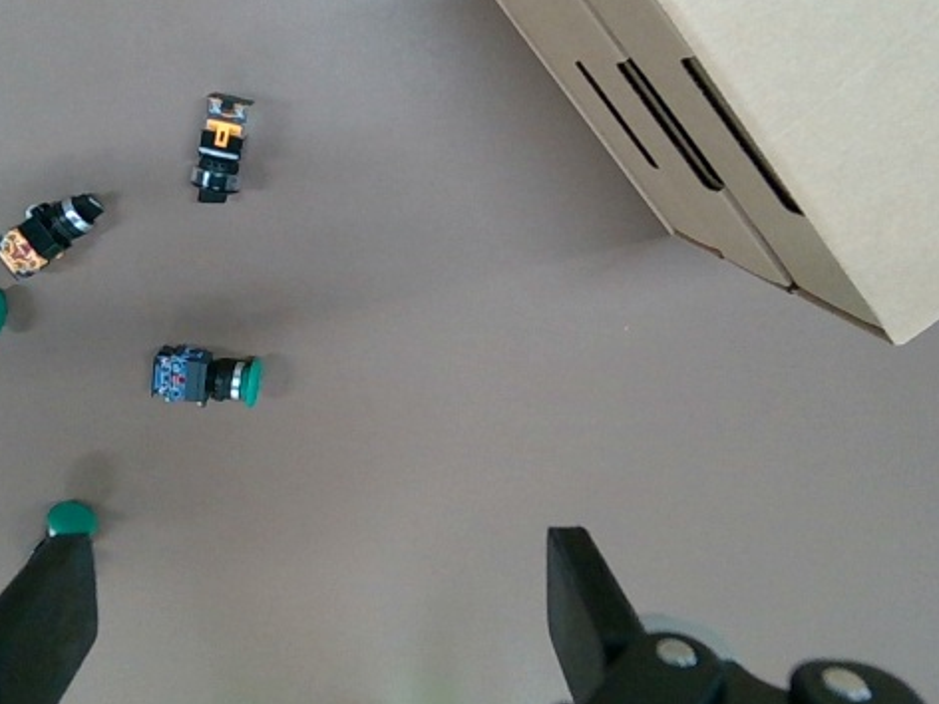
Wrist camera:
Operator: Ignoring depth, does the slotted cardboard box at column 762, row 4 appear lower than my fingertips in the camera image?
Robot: No.
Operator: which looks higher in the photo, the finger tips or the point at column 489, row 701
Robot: In the photo, the finger tips appear higher than the point at column 489, row 701.
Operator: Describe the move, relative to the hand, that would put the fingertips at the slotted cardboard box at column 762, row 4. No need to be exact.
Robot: 17 cm to the right, 15 cm up and 16 cm forward in the gripper frame.
